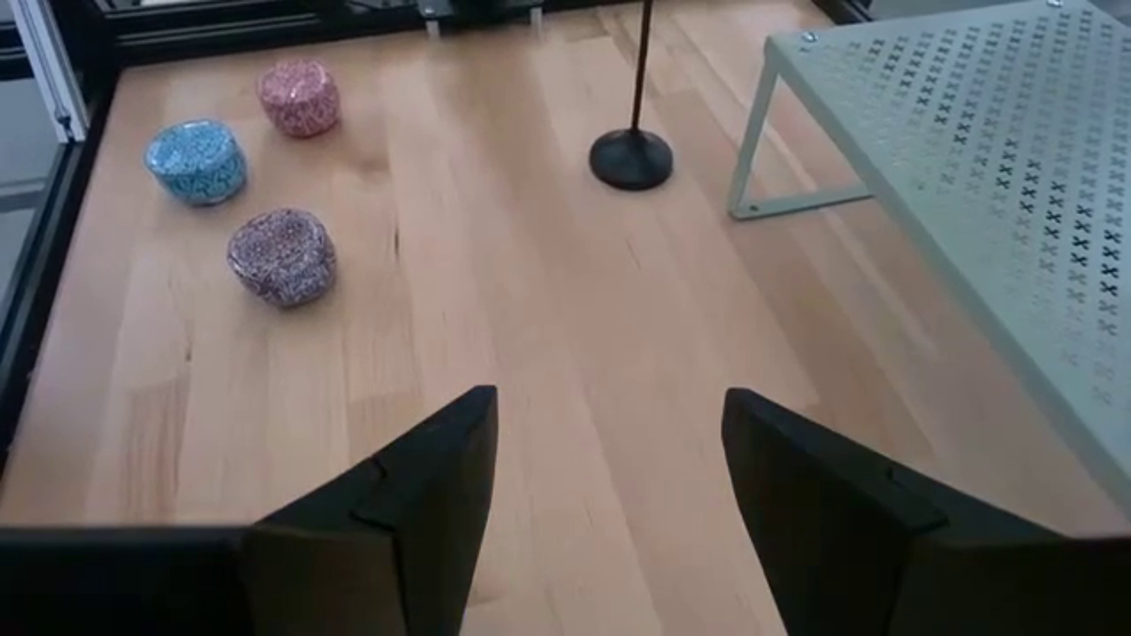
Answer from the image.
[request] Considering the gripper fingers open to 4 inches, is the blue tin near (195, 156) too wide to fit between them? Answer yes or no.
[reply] No.
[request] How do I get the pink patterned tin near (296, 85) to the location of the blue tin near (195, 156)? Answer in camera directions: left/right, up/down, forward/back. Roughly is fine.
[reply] 2 inches to the left, 3 inches down, 2 inches back.
